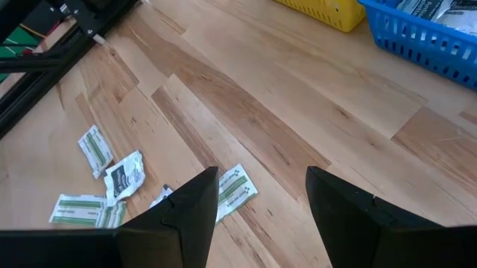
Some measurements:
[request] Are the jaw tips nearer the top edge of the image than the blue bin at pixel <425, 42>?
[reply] No.
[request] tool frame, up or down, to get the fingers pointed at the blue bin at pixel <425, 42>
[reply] Up.
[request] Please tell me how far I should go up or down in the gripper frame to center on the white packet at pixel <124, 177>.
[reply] Down by 0.090 meters.
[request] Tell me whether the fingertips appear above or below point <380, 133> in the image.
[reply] Below.
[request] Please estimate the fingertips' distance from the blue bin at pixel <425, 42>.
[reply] 0.158 meters.
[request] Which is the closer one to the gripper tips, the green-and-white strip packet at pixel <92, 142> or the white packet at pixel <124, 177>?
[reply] The white packet.
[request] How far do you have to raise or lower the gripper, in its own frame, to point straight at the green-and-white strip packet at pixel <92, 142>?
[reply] Down by 0.073 meters.
